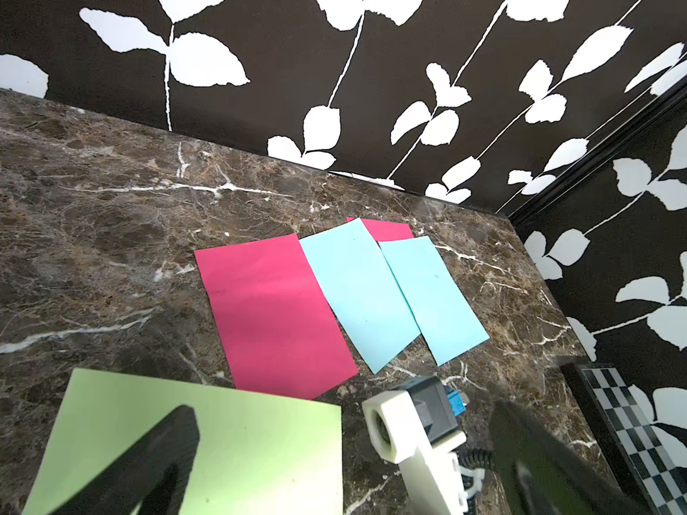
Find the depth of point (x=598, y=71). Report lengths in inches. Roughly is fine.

22

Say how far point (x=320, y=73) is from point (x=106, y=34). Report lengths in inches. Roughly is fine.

11

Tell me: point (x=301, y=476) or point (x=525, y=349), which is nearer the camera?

point (x=301, y=476)

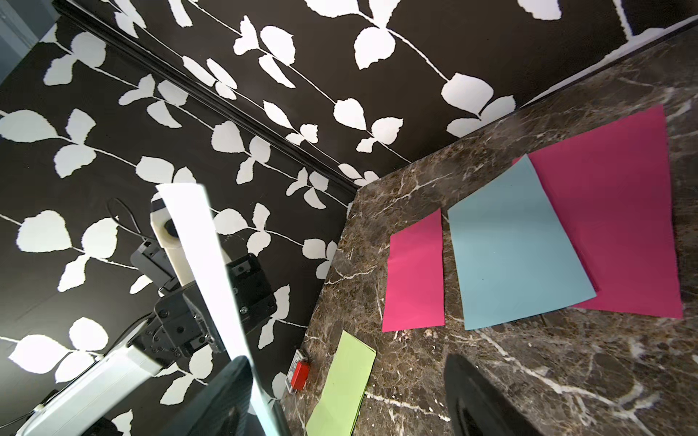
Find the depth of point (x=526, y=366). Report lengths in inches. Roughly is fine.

10

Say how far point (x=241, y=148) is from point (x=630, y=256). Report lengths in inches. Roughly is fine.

35

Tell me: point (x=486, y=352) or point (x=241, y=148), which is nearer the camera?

point (x=486, y=352)

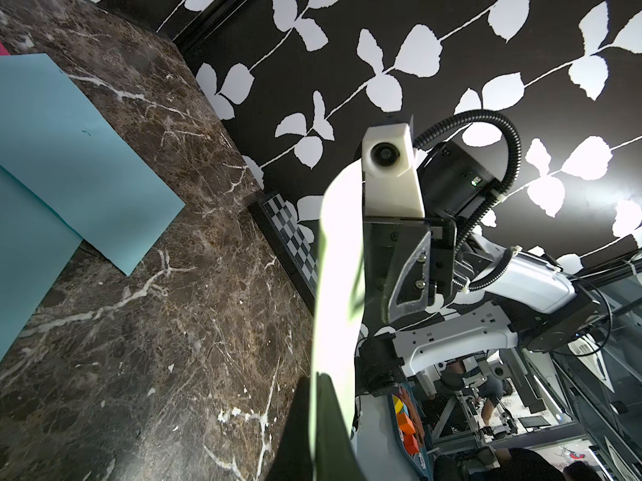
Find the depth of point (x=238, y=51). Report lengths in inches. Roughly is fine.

26

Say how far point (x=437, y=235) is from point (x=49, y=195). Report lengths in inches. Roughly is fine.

13

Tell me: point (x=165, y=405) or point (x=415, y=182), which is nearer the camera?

point (x=415, y=182)

